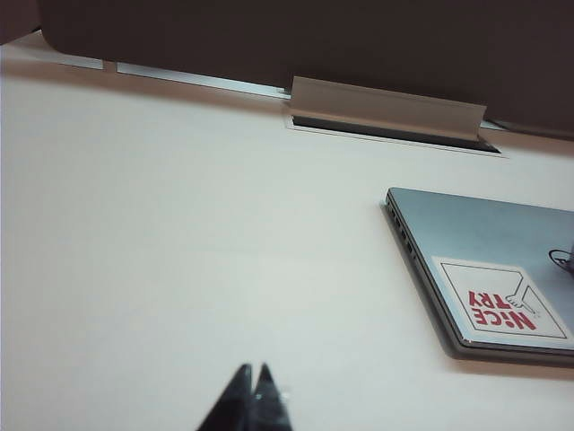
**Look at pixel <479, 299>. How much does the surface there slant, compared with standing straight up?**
approx. 90 degrees

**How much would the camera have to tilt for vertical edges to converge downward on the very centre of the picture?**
approx. 58 degrees

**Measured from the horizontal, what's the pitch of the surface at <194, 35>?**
approx. 86 degrees

